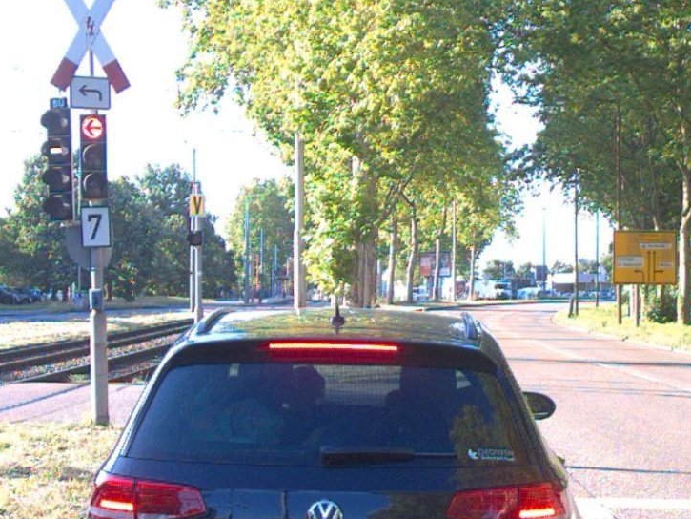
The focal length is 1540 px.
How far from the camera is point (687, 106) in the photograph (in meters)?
71.0

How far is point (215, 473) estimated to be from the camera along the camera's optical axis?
4778 mm

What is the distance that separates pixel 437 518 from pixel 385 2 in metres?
30.3

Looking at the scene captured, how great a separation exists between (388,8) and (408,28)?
3.80 ft

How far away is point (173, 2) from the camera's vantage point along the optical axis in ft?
208

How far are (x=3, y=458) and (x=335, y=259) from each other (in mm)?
27980

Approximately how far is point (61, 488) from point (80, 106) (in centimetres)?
537

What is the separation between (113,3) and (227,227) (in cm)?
1243

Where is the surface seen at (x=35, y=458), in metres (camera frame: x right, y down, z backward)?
(-2.58, 1.58, -12.88)

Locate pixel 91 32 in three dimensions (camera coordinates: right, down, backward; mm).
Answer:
(-2545, -2162, -15571)

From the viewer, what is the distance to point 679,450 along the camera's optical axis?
1551cm

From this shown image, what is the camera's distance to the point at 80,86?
50.9 ft

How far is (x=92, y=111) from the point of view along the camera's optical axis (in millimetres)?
15510

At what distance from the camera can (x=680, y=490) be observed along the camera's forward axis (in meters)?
12.3

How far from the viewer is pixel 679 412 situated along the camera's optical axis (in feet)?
69.3

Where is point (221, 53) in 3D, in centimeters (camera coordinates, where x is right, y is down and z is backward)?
(-505, -800, -6344)

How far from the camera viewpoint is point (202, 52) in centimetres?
6227
